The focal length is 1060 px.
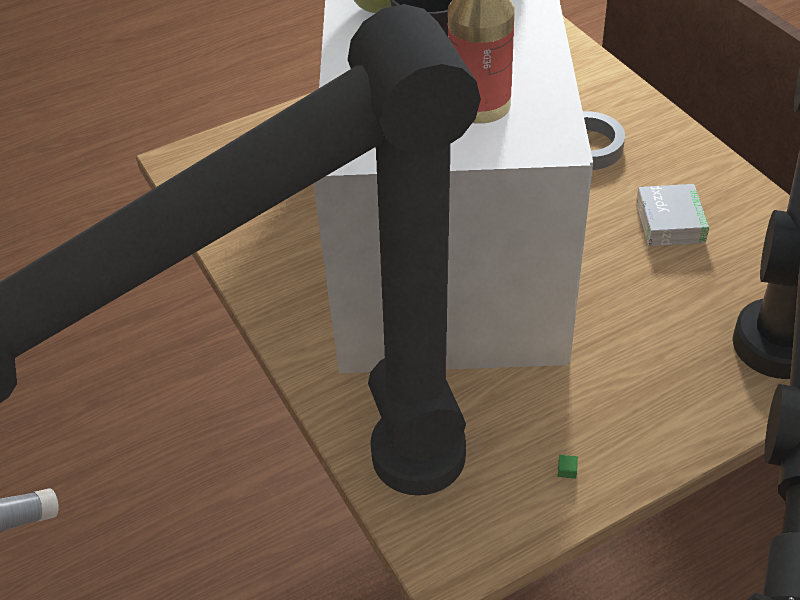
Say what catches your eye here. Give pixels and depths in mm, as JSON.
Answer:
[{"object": "block", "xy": [567, 466], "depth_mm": 1146}]

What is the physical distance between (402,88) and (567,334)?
0.53 metres

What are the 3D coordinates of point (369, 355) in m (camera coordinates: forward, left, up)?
(1.243, 0.036, -0.065)

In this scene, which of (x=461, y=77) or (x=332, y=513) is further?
(x=332, y=513)

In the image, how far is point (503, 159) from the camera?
1050 mm

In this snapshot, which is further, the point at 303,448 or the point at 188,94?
the point at 188,94

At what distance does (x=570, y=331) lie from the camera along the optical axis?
1216mm

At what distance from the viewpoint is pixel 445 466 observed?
3.700 feet

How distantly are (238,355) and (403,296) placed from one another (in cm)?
122.8

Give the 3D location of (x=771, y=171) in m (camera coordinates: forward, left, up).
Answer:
(1.657, -0.578, 0.200)

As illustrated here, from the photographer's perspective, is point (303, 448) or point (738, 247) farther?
point (303, 448)

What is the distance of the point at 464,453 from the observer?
3.773ft

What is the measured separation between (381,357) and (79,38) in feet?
6.76

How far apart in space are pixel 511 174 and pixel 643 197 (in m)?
0.42

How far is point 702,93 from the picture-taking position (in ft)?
5.68

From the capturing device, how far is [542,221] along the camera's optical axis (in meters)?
1.09

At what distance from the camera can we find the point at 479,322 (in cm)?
120.3

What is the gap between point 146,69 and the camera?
282.6 cm
